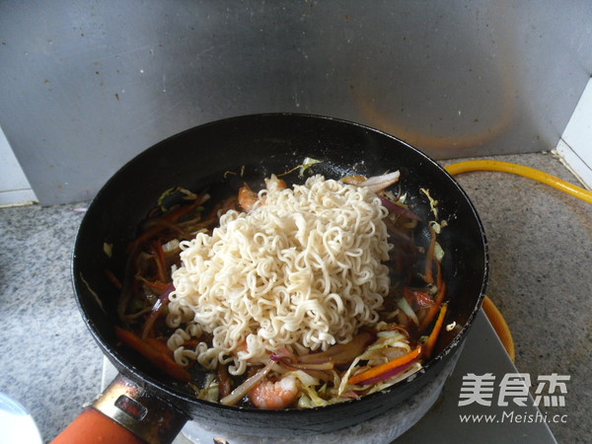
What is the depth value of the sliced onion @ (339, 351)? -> The sliced onion @ (339, 351) sits about 39.1 cm away.
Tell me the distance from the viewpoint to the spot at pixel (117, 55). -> It's roughly 49.0 cm from the lens.
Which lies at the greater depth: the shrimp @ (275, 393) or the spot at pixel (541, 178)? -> My answer is the spot at pixel (541, 178).
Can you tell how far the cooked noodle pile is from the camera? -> Somewhere near 40.6 cm.
